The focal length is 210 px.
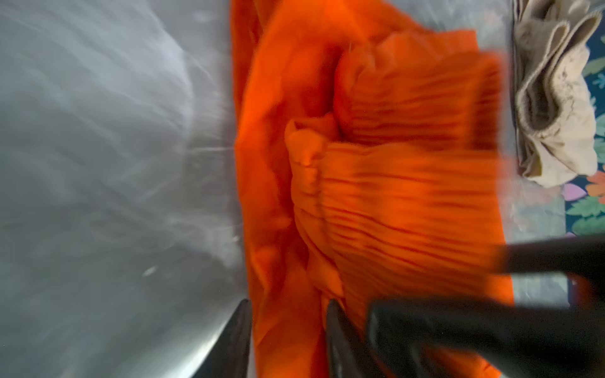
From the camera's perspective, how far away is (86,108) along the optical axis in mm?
86

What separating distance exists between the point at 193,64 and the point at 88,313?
0.366ft

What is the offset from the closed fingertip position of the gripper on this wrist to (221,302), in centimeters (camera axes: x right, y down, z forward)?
(-3.5, 0.3, 1.4)

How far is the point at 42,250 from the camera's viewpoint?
7.9 centimetres

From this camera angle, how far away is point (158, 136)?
9.7 centimetres

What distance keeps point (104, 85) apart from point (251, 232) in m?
0.09

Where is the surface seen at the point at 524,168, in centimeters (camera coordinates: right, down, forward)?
(35.2, -3.2, 31.7)

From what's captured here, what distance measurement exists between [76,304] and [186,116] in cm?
8.5

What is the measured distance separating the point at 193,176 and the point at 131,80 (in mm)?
46

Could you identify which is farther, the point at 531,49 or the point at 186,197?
the point at 531,49

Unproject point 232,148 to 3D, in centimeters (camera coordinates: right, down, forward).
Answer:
(-3.1, -2.1, 11.3)

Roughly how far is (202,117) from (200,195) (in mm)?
37

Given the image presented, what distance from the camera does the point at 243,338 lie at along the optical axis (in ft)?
0.25

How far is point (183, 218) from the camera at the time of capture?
0.10 m

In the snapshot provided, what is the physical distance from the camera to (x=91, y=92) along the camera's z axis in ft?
0.28

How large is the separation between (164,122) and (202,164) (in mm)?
24

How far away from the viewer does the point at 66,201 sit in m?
0.08

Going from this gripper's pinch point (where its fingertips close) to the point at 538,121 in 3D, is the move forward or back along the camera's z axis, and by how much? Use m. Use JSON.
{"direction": "forward", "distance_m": 0.201}

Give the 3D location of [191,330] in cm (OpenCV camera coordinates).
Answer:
(-4.7, 6.3, 10.1)

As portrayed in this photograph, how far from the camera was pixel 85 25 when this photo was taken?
3.39 inches

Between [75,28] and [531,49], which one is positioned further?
[531,49]

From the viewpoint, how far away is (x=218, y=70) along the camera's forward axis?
0.11 metres

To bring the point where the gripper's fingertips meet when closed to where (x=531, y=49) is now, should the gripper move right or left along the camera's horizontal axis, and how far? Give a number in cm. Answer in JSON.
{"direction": "right", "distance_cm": 33.4}

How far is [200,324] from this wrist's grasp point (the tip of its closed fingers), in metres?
0.04
